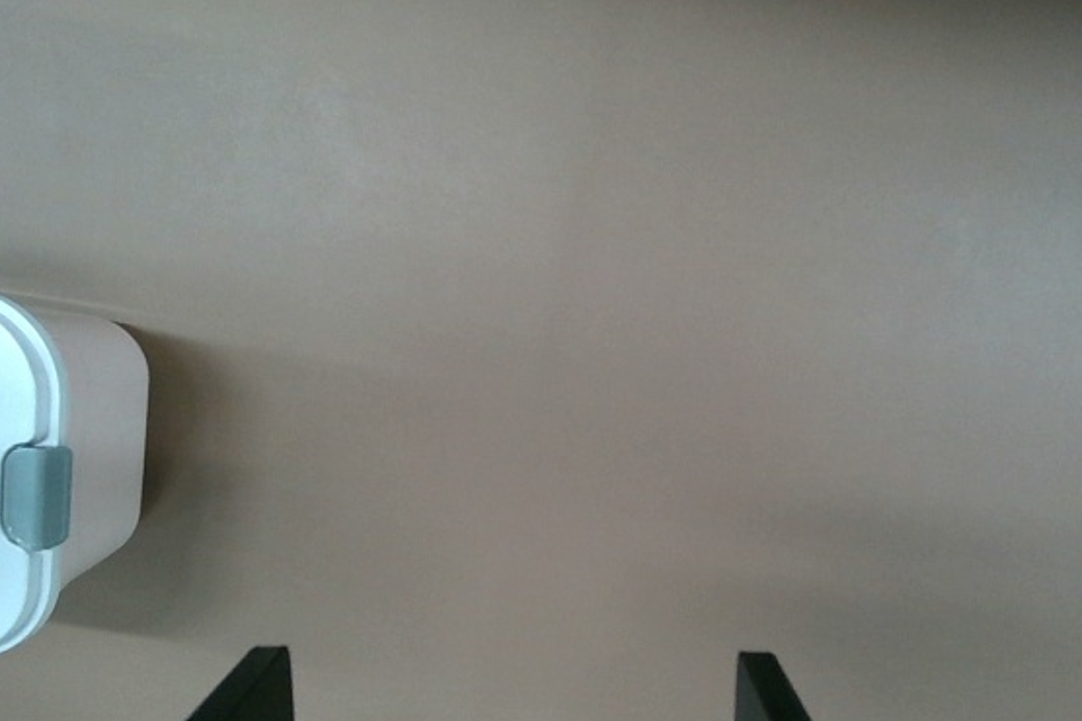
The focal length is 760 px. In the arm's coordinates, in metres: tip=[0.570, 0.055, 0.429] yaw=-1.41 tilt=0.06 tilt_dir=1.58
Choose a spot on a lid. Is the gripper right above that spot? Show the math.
Lid: pixel (6, 453)
Where the gripper would land: (584, 413)
Offset right in the picture ≈ -0.347 m
Offset up in the picture ≈ -0.002 m
Picture right, in the arm's axes = (cos(yaw), sin(yaw)) = (cos(-1.41), sin(-1.41)) = (0.160, -0.987)
Picture up, in the arm's axes = (-sin(yaw), cos(yaw)) = (0.987, 0.160)
Move = offset right * picture right + offset up * picture up = -0.347 * (0.160, -0.987) + (-0.002) * (0.987, 0.160) = (-0.057, 0.342) m
New position = tip + move = (0.570, 0.055) + (-0.057, 0.342) = (0.513, 0.397) m
Distance to move = sqrt((-0.057)^2 + 0.342^2) = 0.347 m
Lined up (within 0.02 m)? 0.347 >= 0.02, so no
